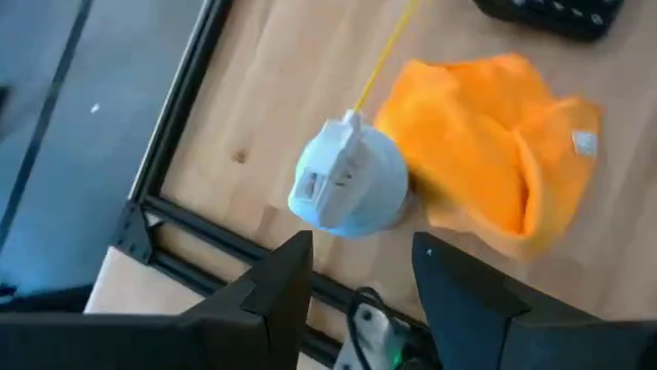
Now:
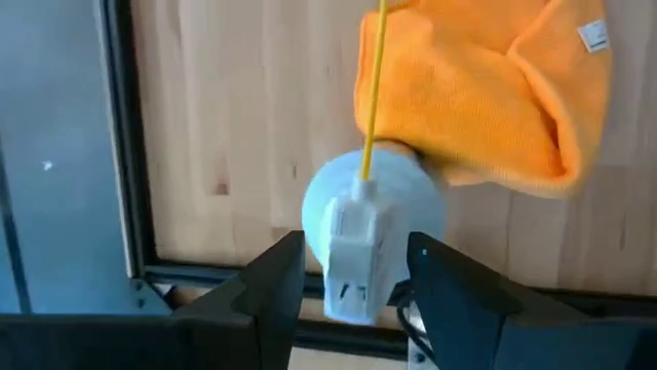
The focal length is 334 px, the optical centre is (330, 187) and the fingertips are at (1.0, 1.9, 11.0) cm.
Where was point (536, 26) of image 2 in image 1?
[539, 118]
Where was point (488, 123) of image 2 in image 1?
[475, 173]
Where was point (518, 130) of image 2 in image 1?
[498, 188]
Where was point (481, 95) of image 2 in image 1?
[478, 151]
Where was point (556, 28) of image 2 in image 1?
[554, 125]
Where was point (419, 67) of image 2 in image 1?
[436, 112]
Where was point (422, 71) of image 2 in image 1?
[437, 116]
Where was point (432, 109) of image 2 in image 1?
[433, 146]
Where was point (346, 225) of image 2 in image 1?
[327, 132]
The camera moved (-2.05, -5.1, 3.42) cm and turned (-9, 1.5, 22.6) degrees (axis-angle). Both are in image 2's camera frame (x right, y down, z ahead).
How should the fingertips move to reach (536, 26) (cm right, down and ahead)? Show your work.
Same point in image 1: (539, 118)
Lens distortion: small
Without the rotation = (539, 118) rotated by (9, -1.5, -22.6) degrees = (485, -15)
Parallax in x = 485 - 536 = -51 px
Pixels from centre = 485 - 330 = 155 px
Depth = (focal length · move right - pixels from centre · move ahead) / parallax = (334 · (-2.05) - 155 · 3.42) / (-51) = (-684.7 - 530.1) / (-51) = -1214.8 / (-51) = 23.8 cm
Right of the camera ≈ 14.9 cm
Down from the camera ≈ -11.7 cm
Offset = (right, down, depth) - fingertips = (14.9, -11.7, 23.8) - (1.0, 1.9, 11.0) = (13.9, -13.6, 12.8) cm
Is that point where the fingertips would close? no
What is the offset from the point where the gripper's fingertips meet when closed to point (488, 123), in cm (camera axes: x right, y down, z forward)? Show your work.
Same point in image 1: (475, 173)
Lens distortion: small
Without the rotation = (475, 173) rotated by (9, -1.5, -22.6) degrees = (442, 67)
Parallax in y = 67 - 123 = -56 px
Pixels from centre = 67 - 187 = -120 px
Depth = (focal length · move down - pixels from centre · move ahead) / parallax = (334 · (-5.1) - (-120) · 3.42) / (-56) = (-1703.4 - (-410.4)) / (-56) = -1293 / (-56) = 23.1 cm
Right of the camera = (x - centre x) · depth / focal length = (488 - 330) · 23.1 / 334 = 10.9 cm
Down from the camera = (y - centre y) · depth / focal length = (123 - 187) · 23.1 / 334 = -4.4 cm
Offset = (right, down, depth) - fingertips = (10.9, -4.4, 23.1) - (1.0, 1.9, 11.0) = (9.9, -6.3, 12.1) cm
Is that point where the fingertips would close? no
